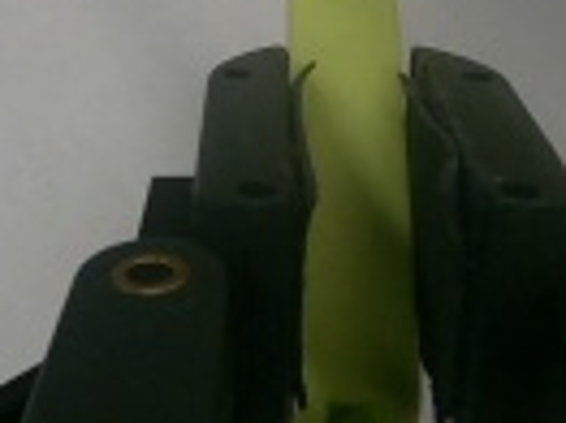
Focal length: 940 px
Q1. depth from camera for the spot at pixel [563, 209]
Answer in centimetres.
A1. That's 7.5 cm.

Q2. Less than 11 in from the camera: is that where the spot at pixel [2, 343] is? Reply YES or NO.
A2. YES.

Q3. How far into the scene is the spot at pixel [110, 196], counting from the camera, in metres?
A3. Close to 0.146 m.

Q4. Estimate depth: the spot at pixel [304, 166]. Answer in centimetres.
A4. It's roughly 8.5 cm from the lens.

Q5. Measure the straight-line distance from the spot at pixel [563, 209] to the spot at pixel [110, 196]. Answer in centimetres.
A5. Roughly 8.7 cm.

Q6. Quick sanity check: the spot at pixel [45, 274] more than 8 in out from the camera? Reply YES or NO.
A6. NO.

